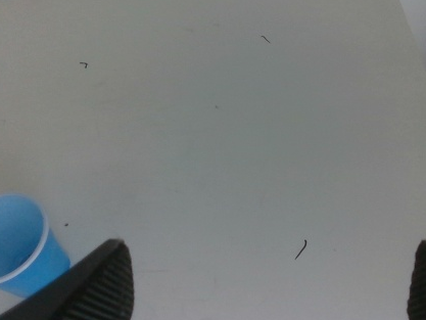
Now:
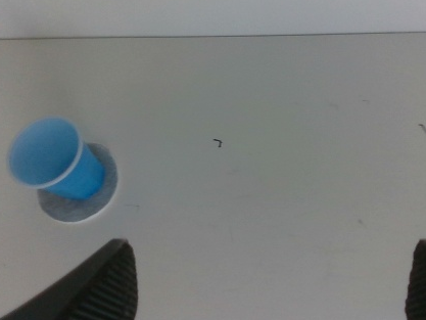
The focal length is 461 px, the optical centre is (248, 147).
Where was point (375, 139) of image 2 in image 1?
[226, 49]
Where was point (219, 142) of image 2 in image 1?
[85, 62]
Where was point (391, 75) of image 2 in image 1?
[239, 4]
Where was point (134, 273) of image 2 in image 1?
on the gripper
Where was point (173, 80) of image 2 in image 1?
[41, 17]
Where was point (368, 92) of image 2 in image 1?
[219, 17]
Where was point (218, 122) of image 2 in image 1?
[85, 47]
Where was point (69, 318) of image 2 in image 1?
on the gripper
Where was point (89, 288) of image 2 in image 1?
on the gripper
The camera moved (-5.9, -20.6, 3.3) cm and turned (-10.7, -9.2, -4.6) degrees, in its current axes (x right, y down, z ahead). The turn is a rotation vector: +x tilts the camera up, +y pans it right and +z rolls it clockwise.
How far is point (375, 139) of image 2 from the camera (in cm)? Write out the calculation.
Match in image 1: (226, 49)
Lens distortion: small
With the camera's turn undone = (226, 49) rotated by (10.7, 9.2, 4.6) degrees = (313, -45)
Shift in y = -45 - 139 = -184 px
Pixels from centre = -45 - 147 = -192 px
Depth = (focal length * move down - pixels from centre * move ahead) / shift = (461 * (-20.6) - (-192) * 3.3) / (-184) = (-9496.6 - (-633.6)) / (-184) = -8863 / (-184) = 48.2 cm
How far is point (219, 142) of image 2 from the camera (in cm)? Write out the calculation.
Match in image 1: (85, 62)
Lens distortion: small
With the camera's turn undone = (85, 62) rotated by (10.7, 9.2, 4.6) degrees = (169, -36)
Shift in y = -36 - 142 = -178 px
Pixels from centre = -36 - 147 = -183 px
Depth = (focal length * move down - pixels from centre * move ahead) / shift = (461 * (-20.6) - (-183) * 3.3) / (-178) = (-9496.6 - (-603.9)) / (-178) = -8892.7 / (-178) = 50.0 cm
